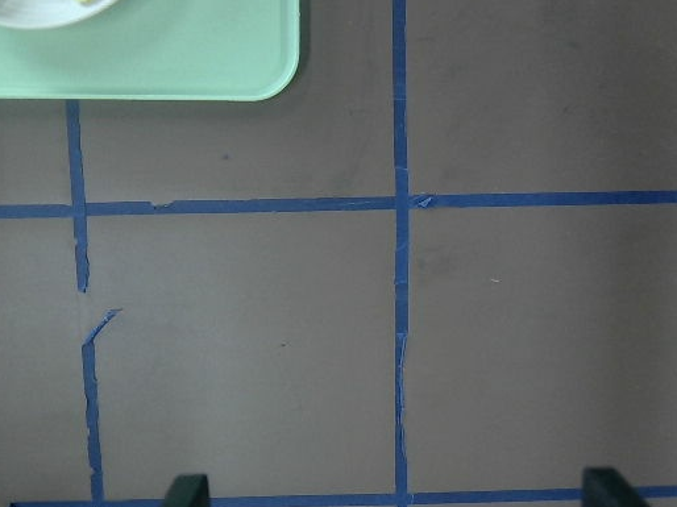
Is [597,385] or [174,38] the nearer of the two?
[174,38]

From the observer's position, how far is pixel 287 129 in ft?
1.503

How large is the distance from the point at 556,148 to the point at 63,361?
1.352 ft

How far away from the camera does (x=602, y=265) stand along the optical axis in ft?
1.547

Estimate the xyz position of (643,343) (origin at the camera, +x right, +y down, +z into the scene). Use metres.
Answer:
(0.241, 0.071, 0.479)

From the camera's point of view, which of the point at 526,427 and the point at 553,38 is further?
the point at 526,427

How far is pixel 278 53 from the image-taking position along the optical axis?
1.482 feet

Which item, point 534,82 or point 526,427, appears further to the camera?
point 526,427

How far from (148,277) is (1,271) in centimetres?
11.1

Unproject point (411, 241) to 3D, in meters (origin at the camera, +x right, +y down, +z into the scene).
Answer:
(0.056, -0.009, 0.468)

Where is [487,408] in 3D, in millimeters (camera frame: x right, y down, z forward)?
(119, 124, 483)

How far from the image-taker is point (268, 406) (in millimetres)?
481

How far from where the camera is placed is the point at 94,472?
1.593 feet

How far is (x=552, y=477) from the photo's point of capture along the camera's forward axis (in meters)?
0.490

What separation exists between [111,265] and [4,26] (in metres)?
0.180

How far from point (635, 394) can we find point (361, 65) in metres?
0.336

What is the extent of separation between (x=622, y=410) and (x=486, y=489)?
0.126m

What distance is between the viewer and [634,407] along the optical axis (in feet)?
1.590

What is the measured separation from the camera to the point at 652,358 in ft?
1.575

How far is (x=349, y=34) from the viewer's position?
45.1cm

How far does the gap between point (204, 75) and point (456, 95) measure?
186 millimetres
